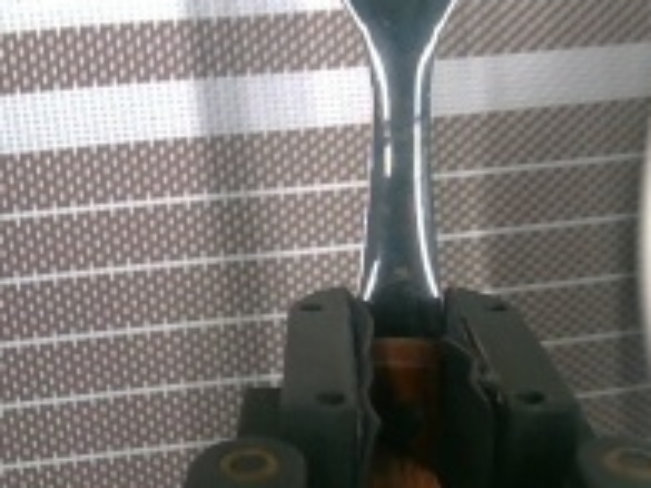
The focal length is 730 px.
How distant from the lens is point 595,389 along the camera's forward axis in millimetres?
159

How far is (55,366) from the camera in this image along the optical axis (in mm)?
149

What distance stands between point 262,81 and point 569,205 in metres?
0.070

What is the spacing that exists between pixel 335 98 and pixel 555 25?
1.91 inches

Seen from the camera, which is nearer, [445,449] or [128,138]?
[445,449]

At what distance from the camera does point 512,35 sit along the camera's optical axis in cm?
15.3

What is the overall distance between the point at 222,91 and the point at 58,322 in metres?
0.058

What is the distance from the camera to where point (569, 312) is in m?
0.158

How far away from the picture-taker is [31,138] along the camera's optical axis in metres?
0.146

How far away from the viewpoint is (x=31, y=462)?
151 millimetres

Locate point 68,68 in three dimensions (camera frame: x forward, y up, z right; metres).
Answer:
(0.145, 0.034, -0.050)

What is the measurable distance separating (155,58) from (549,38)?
0.081 metres

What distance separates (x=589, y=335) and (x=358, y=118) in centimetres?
6.9

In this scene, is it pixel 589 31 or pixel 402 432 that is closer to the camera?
pixel 402 432

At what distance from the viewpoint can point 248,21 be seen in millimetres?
148

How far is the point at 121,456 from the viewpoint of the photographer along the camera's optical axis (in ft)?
0.500

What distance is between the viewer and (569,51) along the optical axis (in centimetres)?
15.4

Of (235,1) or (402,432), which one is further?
(235,1)

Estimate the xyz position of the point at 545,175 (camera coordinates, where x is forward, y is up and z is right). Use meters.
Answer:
(0.155, 0.014, 0.047)

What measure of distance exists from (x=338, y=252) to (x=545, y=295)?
46 mm

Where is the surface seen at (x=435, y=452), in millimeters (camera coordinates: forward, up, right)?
(89, -26, 14)
